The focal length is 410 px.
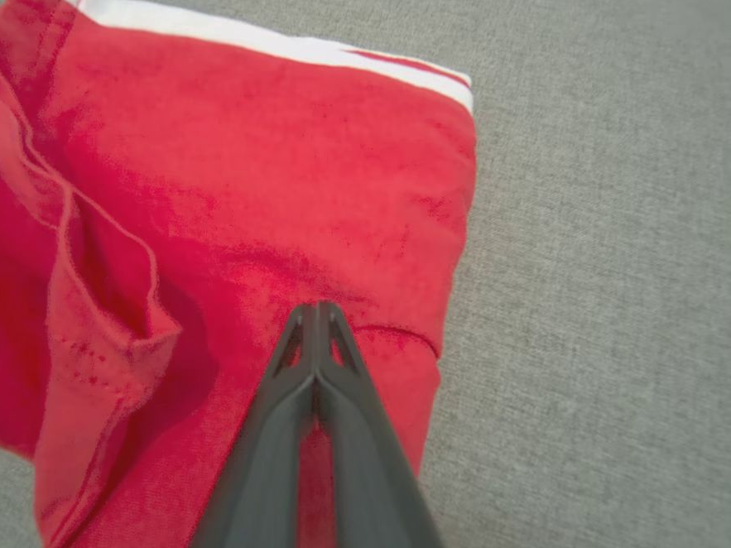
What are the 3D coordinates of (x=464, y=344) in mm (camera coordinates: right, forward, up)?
(32, 140, -23)

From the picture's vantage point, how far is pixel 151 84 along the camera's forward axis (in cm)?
12.7

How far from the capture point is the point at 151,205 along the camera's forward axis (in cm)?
11.6

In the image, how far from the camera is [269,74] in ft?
0.439

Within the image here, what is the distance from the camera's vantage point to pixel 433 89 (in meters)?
0.140

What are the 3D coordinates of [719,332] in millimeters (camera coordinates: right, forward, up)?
(117, 150, -19)

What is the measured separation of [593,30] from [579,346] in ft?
0.503

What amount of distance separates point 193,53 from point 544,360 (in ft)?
0.507

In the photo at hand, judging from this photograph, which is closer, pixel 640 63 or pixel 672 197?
pixel 672 197

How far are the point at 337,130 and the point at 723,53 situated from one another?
0.196 metres

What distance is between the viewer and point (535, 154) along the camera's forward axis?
0.170 metres

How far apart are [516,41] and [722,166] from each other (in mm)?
96

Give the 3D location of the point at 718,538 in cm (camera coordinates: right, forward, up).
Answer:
(10.3, 12.9, -7.8)

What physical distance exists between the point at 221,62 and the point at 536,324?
13.7 centimetres

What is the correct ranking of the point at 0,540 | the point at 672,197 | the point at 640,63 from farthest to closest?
the point at 640,63
the point at 672,197
the point at 0,540

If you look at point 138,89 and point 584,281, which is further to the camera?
point 584,281

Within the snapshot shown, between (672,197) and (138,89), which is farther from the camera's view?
(672,197)

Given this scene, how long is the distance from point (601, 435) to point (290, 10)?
0.215 meters

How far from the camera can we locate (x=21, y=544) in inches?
4.37

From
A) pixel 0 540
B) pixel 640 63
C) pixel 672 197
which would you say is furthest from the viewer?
pixel 640 63

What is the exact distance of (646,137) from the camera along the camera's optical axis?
17.8 centimetres

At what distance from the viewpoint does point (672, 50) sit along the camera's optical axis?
0.665ft

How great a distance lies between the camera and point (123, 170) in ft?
0.385
